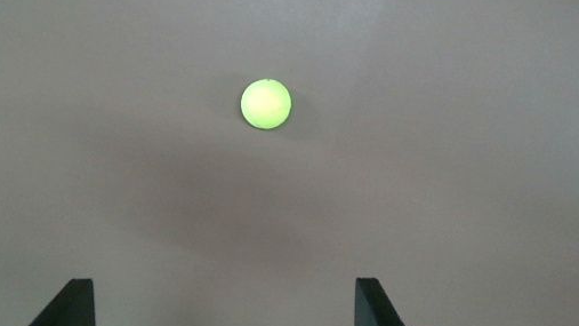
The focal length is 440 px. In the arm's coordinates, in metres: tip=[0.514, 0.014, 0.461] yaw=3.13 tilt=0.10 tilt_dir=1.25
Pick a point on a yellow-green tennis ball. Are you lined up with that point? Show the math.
Yellow-green tennis ball: pixel (265, 100)
Where the gripper would land: (256, 109)
Error right in the image ≈ 0.012 m
Error up in the image ≈ 0.012 m
Image right, in the arm's axes = (cos(yaw), sin(yaw)) = (cos(3.13), sin(3.13)) = (-1.000, 0.012)
Image up, in the arm's axes = (-sin(yaw), cos(yaw)) = (-0.012, -1.000)
Move = error right × image right + error up × image up = 0.012 × (-1.000, 0.012) + 0.012 × (-0.012, -1.000) = (-0.012, -0.012) m
Target = tip + move = (0.514, 0.014) + (-0.012, -0.012) = (0.502, 0.002) m
Length of the move = √((-0.012)² + (-0.012)²) = 0.017 m
Lined up (within 0.02 m)? 0.017 < 0.02, so yes
